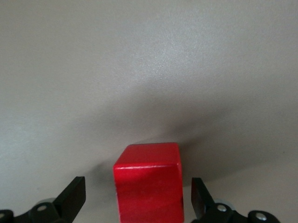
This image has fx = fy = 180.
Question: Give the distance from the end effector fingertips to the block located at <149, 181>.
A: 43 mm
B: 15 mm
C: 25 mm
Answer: A

